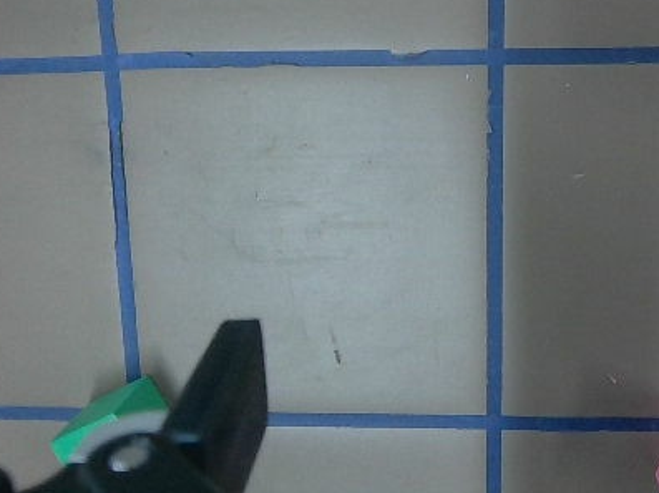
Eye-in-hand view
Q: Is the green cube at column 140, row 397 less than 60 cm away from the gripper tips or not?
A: yes
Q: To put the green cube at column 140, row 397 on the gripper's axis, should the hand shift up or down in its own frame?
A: down
